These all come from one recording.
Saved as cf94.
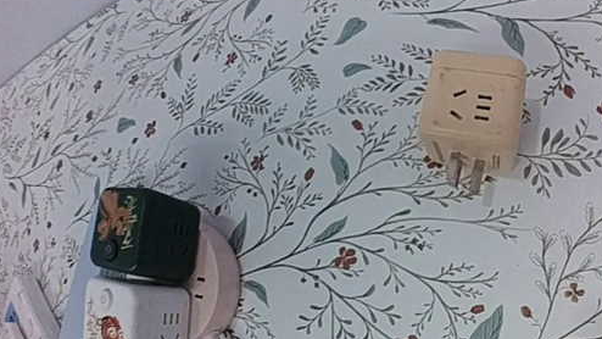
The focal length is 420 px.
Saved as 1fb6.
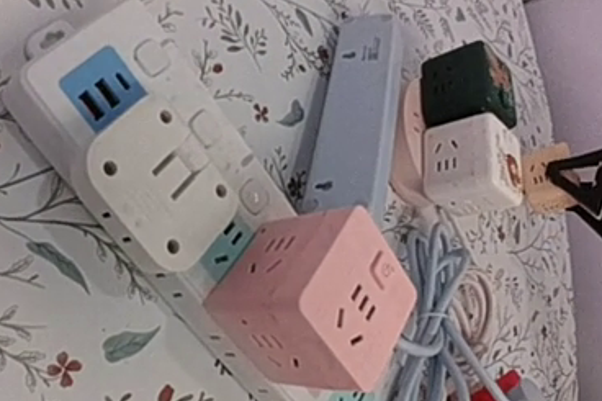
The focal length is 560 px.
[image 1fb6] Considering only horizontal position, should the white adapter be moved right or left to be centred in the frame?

right

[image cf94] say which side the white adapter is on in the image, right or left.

right

